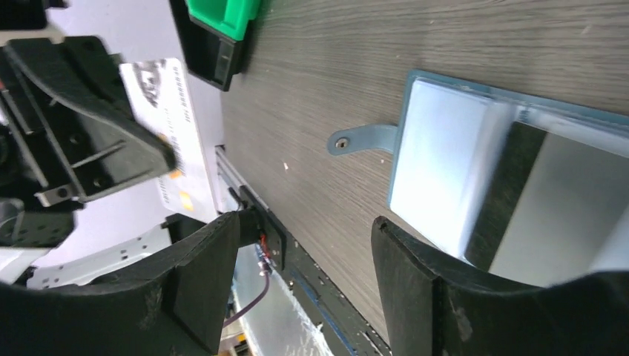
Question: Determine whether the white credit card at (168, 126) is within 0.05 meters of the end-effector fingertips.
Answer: no

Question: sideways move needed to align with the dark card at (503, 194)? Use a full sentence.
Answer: The arm's lateral step to align the jaws with the dark card at (503, 194) is 0.100 meters right.

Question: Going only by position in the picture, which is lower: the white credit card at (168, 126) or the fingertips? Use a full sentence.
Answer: The fingertips are lower in the picture.

